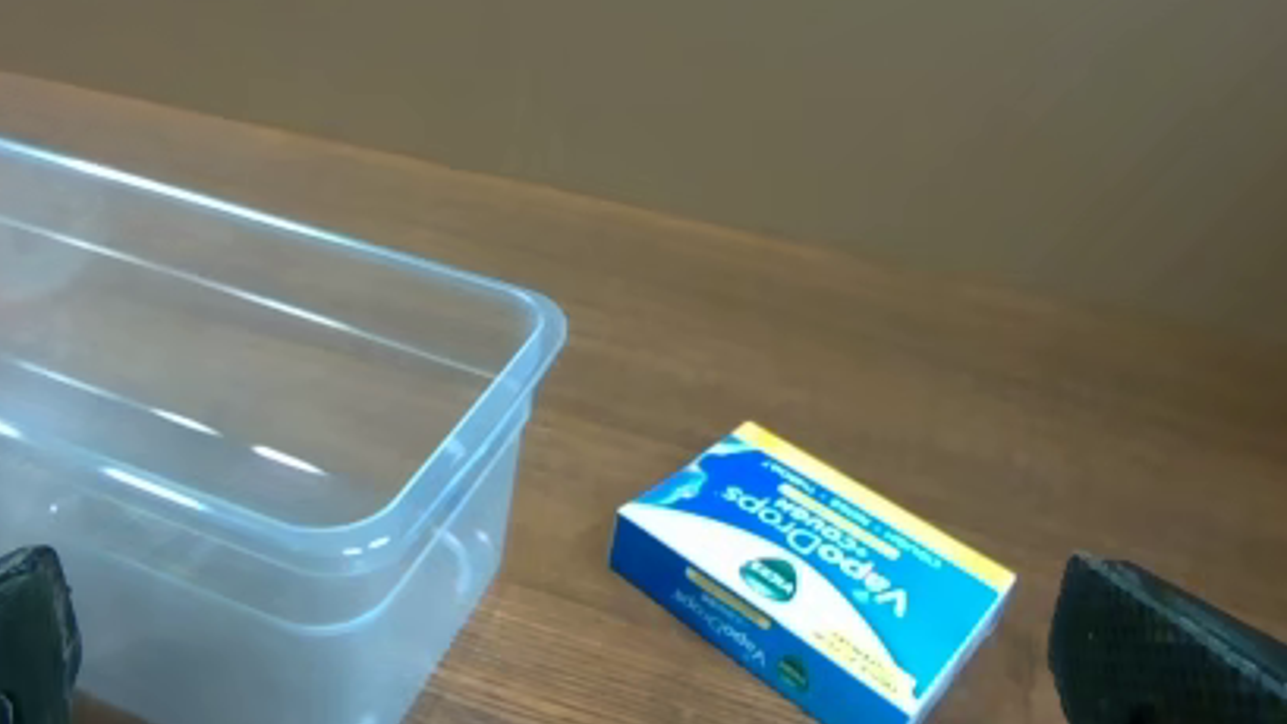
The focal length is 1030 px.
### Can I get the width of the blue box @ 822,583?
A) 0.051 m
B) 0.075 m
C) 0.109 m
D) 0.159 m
C

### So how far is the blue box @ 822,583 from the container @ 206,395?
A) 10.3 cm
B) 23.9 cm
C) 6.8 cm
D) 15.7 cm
B

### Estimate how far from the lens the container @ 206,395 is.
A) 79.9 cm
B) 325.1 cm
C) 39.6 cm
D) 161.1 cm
C

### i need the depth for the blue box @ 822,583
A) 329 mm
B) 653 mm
A

